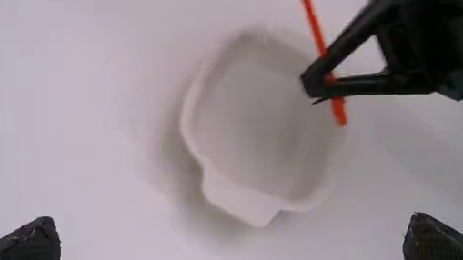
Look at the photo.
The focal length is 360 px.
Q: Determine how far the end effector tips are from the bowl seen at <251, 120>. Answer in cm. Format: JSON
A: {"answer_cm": 26.7}
